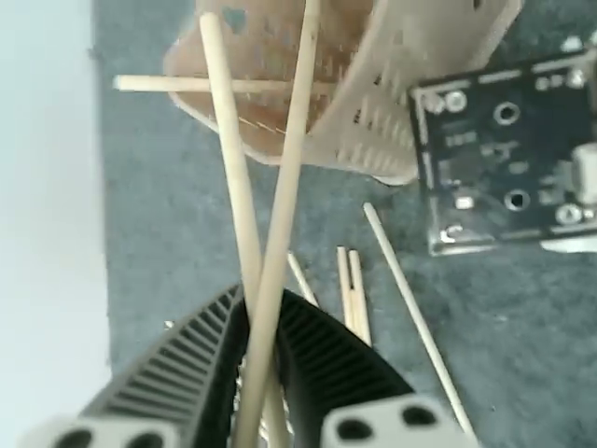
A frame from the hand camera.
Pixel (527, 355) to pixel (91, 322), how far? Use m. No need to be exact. 0.33
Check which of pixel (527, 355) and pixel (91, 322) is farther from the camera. pixel (91, 322)
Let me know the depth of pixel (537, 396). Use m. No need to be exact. 0.24
